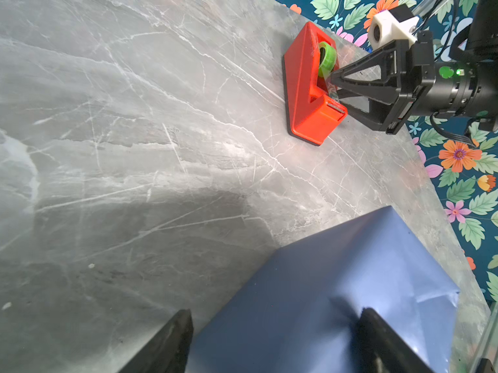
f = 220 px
| fingertips to the red tape dispenser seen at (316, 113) | Right by 6 centimeters, then up by 5 centimeters, then forward by 24 centimeters |
| fingertips to the bright green tape roll | Right by 7 centimeters, then up by 12 centimeters, then forward by 29 centimeters |
